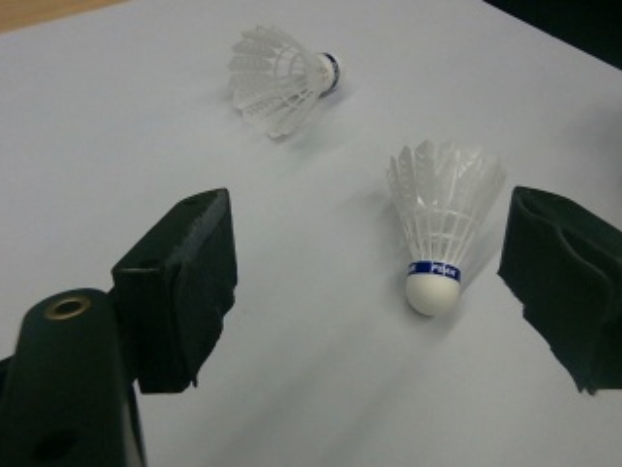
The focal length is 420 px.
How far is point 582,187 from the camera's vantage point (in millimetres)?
283

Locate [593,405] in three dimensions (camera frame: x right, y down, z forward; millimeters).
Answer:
(135, 82, 191)

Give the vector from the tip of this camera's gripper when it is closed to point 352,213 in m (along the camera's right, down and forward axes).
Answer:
(0.013, -0.007, 0.140)

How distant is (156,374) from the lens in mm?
77

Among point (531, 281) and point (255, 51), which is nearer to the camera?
point (531, 281)

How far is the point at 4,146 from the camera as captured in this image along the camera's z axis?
9.77 inches

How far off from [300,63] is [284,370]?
0.197 metres

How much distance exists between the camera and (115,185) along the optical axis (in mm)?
240

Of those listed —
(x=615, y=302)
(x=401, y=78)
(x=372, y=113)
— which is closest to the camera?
(x=615, y=302)

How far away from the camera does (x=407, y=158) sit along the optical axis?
211 millimetres

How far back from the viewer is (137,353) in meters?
0.076

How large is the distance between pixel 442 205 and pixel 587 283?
5.22 inches

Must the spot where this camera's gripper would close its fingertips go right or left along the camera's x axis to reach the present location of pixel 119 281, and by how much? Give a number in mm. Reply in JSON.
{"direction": "left", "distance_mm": 44}

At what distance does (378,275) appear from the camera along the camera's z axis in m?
0.223

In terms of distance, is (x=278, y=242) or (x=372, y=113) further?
(x=372, y=113)

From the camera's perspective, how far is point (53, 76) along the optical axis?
289 millimetres

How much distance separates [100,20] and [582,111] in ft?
1.301

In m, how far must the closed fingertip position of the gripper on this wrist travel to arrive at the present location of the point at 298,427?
0.110

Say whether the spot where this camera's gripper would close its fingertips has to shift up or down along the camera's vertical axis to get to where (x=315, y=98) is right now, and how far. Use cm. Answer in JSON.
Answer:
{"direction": "up", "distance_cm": 8.7}

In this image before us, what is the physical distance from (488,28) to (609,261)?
42.1 cm

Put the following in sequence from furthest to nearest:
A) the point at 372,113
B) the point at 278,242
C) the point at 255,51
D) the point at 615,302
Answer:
the point at 372,113 → the point at 255,51 → the point at 278,242 → the point at 615,302

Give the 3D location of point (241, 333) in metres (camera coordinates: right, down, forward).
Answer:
(-0.031, 0.046, 0.197)

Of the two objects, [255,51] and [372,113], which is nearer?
[255,51]

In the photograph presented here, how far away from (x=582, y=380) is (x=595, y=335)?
1.0 centimetres

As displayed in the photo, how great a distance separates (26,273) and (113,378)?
178 mm

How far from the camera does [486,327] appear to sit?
0.692 ft

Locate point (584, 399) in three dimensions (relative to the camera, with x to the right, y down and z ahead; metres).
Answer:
(0.131, 0.080, 0.192)
